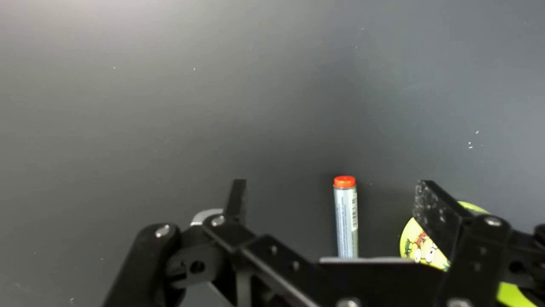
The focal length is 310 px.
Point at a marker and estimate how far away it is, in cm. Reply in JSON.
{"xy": [347, 219], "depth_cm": 26.5}
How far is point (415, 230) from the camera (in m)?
0.262
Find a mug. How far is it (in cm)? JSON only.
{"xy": [419, 249], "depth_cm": 24.9}
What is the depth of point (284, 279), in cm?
8.0
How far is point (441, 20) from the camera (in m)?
0.243
